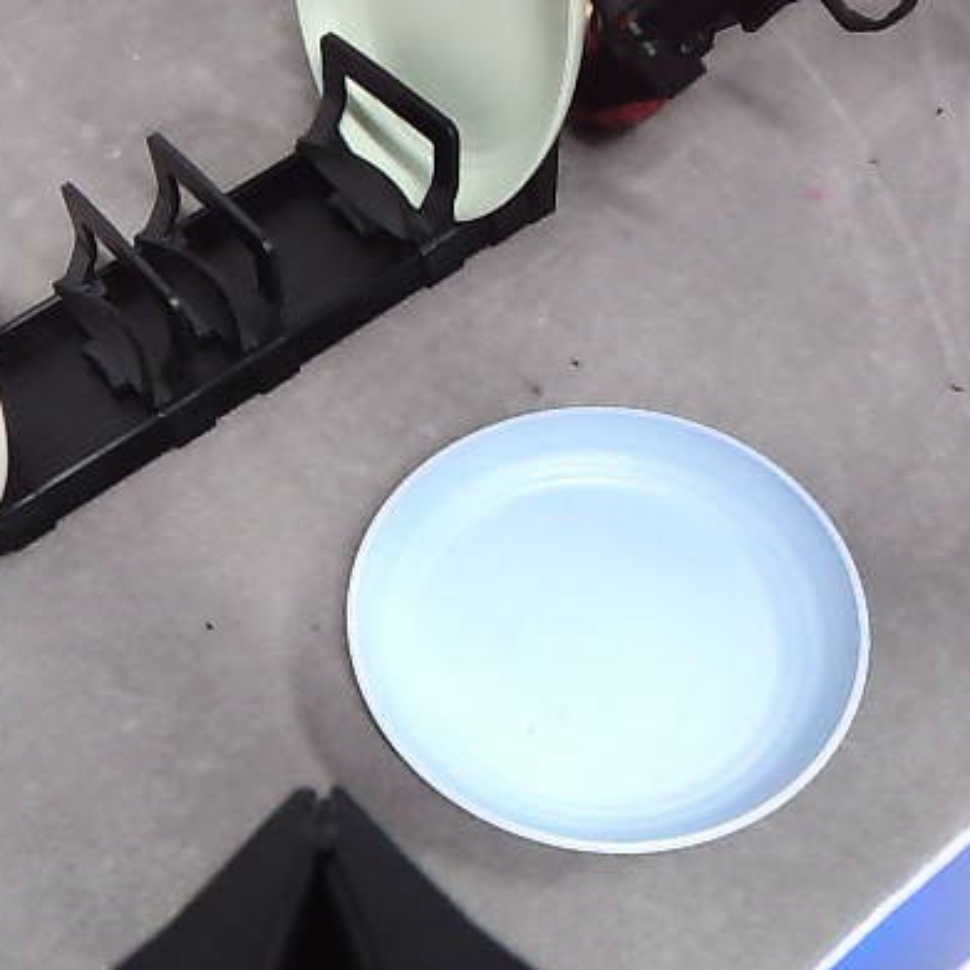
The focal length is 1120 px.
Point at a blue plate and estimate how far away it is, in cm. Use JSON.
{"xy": [611, 614], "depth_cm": 46.6}
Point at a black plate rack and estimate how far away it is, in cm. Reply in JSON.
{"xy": [226, 296], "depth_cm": 55.2}
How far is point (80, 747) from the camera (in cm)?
47.5
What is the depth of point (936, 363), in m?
0.506
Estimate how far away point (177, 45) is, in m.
0.704
